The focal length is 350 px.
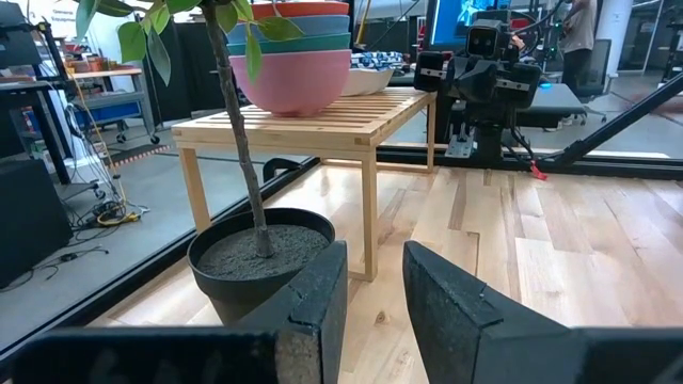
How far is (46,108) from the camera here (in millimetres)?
2773

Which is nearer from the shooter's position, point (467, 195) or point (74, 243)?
point (467, 195)

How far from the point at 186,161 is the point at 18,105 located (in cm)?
312.5

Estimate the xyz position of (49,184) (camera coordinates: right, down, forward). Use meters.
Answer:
(-1.784, -0.069, 2.068)

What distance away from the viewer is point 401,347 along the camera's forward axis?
300 millimetres

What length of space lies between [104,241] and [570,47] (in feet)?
15.617

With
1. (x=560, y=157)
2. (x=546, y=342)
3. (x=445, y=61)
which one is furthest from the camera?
(x=560, y=157)

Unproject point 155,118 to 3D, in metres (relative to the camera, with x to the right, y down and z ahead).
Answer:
(-2.554, -1.033, 4.636)

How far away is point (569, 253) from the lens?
1.355 feet

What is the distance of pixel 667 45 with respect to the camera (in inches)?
165.00

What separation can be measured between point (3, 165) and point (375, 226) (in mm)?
2556

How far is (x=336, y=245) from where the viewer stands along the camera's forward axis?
0.102m

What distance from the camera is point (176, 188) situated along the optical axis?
9.838 ft

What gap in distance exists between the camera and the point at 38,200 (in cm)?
200.6

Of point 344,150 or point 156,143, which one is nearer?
point 344,150

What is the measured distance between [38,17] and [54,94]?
56.6 centimetres

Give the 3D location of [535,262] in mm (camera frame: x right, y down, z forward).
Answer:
(222, 79, 401)

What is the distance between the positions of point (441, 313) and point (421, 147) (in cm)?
75.3

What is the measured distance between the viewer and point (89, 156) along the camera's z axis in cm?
313.6

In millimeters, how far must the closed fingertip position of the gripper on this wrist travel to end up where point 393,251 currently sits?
339

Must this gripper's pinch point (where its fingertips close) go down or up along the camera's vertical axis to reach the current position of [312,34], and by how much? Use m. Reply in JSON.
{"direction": "up", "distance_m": 0.189}

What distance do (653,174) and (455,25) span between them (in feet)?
2.066

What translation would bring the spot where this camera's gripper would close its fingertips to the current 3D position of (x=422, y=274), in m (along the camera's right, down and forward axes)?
(0.009, 0.001, -0.023)

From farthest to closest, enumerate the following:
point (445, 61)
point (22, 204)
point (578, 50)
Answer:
1. point (578, 50)
2. point (22, 204)
3. point (445, 61)

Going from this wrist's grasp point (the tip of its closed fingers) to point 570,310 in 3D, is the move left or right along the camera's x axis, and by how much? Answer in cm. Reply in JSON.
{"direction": "right", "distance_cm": 20.5}

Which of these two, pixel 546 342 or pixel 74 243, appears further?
pixel 74 243

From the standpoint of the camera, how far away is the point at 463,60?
529 mm
